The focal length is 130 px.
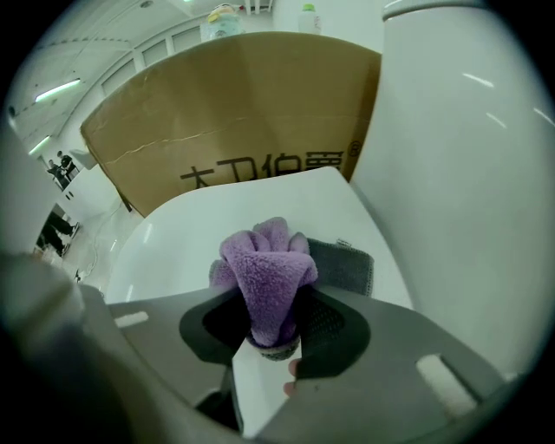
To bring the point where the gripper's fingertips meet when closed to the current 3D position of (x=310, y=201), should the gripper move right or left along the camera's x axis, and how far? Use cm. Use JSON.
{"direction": "right", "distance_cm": 5.9}

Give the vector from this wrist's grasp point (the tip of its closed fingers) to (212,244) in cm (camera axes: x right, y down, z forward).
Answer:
(-9.0, -0.8, 7.7)

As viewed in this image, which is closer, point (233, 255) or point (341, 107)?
point (233, 255)

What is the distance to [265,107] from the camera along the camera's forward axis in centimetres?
16.6

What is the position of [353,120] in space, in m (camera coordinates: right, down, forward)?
(0.136, -0.170, 0.185)

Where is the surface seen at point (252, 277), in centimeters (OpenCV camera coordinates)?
(-1.6, 4.0, 7.8)

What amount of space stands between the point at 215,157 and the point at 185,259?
0.607 ft

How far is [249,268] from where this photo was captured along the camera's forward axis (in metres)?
0.08

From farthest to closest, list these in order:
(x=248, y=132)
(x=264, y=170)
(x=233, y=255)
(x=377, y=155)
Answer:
(x=264, y=170) → (x=248, y=132) → (x=377, y=155) → (x=233, y=255)

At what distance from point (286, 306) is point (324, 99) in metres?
0.27

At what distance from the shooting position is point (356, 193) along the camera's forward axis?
0.23m

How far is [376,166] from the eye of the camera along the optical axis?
16.8 centimetres

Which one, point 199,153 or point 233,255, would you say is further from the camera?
point 199,153

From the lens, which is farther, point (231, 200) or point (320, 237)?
point (231, 200)

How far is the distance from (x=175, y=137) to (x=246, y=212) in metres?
0.19

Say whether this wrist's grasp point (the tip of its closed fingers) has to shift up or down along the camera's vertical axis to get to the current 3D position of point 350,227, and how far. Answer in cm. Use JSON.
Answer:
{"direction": "up", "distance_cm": 3.5}

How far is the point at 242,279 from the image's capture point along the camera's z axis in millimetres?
78

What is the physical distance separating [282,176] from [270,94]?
139mm

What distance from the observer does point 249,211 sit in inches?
8.38

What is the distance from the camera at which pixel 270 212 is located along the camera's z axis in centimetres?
20.7

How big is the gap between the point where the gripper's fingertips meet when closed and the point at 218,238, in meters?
0.12

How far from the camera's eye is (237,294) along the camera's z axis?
7.6cm

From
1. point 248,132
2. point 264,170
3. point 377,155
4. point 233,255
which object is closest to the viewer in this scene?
point 233,255

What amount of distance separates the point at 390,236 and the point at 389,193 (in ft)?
0.21

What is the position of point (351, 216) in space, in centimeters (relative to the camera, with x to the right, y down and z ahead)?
(10.8, 0.2, 17.6)

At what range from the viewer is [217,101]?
147mm

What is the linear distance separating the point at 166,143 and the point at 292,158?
24.0 cm
